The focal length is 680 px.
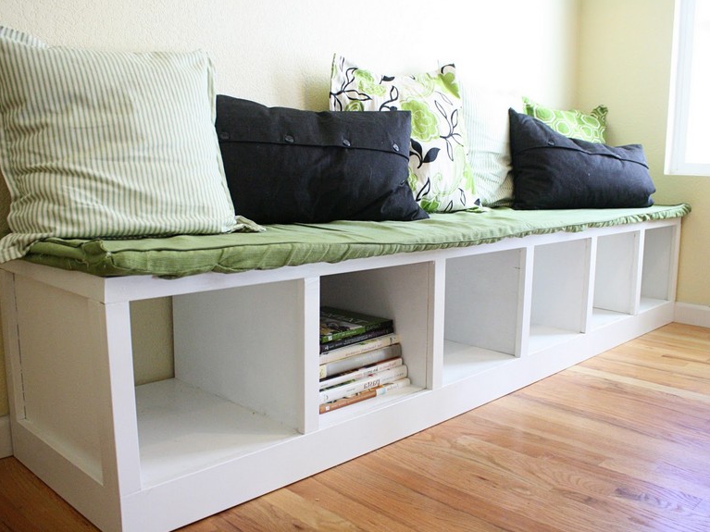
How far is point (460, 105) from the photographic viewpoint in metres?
2.26

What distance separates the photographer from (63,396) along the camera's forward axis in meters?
1.26

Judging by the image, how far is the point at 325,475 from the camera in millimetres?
1360

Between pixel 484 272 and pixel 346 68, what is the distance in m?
0.72

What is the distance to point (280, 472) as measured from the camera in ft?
4.23

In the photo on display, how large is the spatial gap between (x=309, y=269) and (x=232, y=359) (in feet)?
1.08

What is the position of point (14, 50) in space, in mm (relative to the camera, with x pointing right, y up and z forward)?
(-623, 394, 1241)

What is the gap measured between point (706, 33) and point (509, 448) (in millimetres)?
2150

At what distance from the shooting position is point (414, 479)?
4.41 feet

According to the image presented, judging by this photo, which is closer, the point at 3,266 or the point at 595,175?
the point at 3,266

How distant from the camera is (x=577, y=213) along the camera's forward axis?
7.26ft

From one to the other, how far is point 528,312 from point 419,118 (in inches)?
25.9

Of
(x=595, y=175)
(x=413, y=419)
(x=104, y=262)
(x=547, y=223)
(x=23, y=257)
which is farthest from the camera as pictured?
(x=595, y=175)

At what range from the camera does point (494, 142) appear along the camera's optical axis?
2.39 metres

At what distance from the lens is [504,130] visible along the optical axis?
243cm

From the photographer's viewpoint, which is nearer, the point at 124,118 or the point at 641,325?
the point at 124,118

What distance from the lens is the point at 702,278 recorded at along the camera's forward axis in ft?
9.02

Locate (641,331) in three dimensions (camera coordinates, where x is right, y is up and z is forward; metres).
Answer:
(1.08, -0.25, 2.55)

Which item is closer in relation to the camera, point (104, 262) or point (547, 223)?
point (104, 262)

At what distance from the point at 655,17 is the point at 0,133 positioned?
8.48 ft

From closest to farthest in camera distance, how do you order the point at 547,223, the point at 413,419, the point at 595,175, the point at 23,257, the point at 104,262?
1. the point at 104,262
2. the point at 23,257
3. the point at 413,419
4. the point at 547,223
5. the point at 595,175

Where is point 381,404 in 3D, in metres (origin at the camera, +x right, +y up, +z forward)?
(0.06, -0.31, 1.51)

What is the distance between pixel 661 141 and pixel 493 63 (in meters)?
0.82
